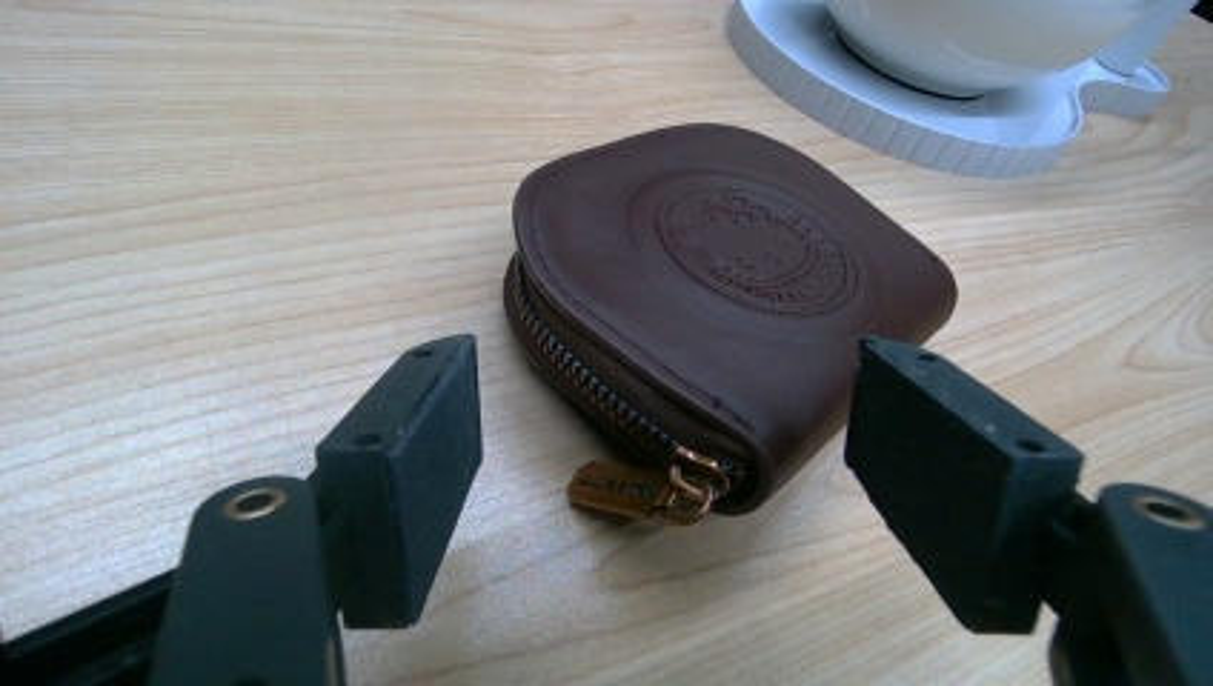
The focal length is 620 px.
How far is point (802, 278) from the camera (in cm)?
14.0
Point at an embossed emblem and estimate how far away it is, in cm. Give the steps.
Position in the image: (742, 238)
Edge pixels: (664, 209), (853, 290)
Span in pixels = √((853 - 664)² + (290 - 209)²) = 206 px
Actual span ≈ 4.7 cm
Depth = focal length × actual span / span in pixels = 620 × 4.7 / 206 = 14.1 cm
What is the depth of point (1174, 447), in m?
0.173
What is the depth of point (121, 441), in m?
0.114
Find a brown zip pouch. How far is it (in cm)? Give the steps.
Position in the image: (710, 267)
Edge pixels: (542, 167), (819, 444)
Span in pixels = √((819 - 542)² + (444 - 167)²) = 392 px
Actual span ≈ 8.5 cm
Depth = focal length × actual span / span in pixels = 620 × 8.5 / 392 = 13.4 cm
